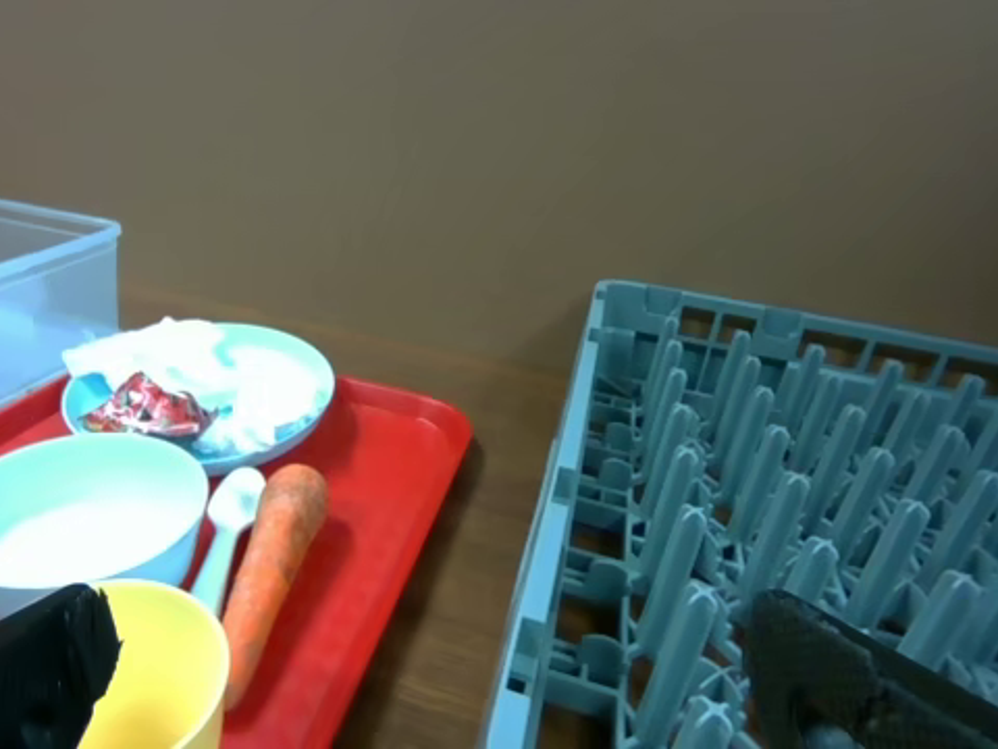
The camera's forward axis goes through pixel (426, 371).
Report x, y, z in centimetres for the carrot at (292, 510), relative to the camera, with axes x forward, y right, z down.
[35.1, -6.9, 7.1]
